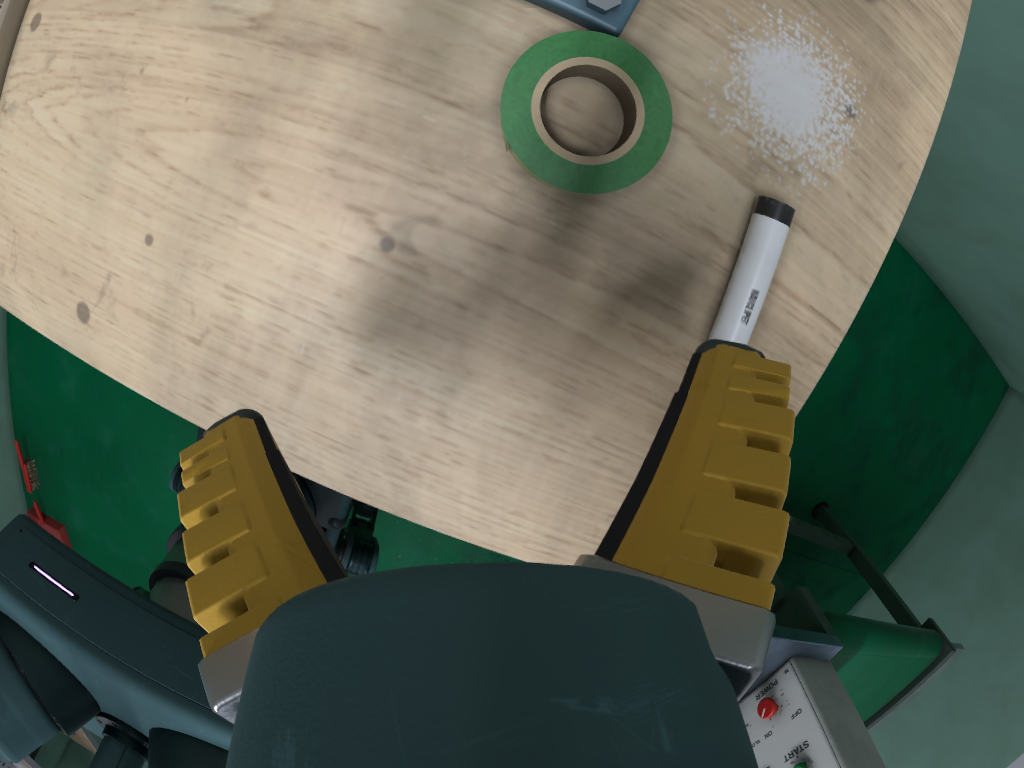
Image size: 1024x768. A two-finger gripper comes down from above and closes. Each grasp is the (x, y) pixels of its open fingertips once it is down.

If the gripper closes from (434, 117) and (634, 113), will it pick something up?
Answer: No

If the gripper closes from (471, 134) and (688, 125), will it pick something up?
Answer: Yes

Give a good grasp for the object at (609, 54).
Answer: [[503, 42], [656, 195]]

